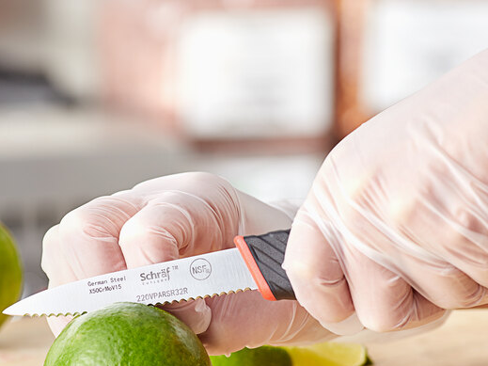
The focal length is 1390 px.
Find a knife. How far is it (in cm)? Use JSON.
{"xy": [173, 280], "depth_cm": 48.0}
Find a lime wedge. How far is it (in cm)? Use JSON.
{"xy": [328, 358], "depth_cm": 56.7}
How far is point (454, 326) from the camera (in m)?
0.638
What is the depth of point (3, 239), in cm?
60.9
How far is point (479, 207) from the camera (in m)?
0.443
